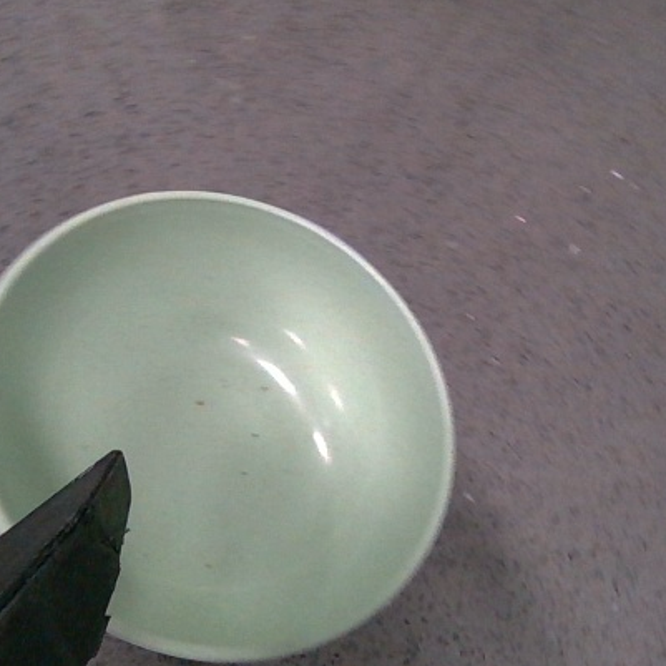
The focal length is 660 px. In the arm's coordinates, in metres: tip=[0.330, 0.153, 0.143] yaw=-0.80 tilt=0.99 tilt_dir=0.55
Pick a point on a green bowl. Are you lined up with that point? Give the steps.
Green bowl: pixel (206, 336)
Going straight down, the gripper lands at: (226, 546)
Error right in the image: about -0.013 m
Error up in the image: about 0.071 m
Image right, in the arm's axes = (cos(yaw), sin(yaw)) = (cos(-0.80), sin(-0.80)) = (0.697, -0.717)
Image up, in the arm's axes = (-sin(yaw), cos(yaw)) = (0.717, 0.697)
Move = error right * image right + error up * image up = -0.013 * (0.697, -0.717) + 0.071 * (0.717, 0.697) = (0.042, 0.059) m
Goal = tip + move = (0.330, 0.153) + (0.042, 0.059) = (0.372, 0.212) m
Distance to move = sqrt(0.042^2 + 0.059^2) = 0.072 m
Lined up (within 0.02 m)? 0.072 >= 0.02, so no
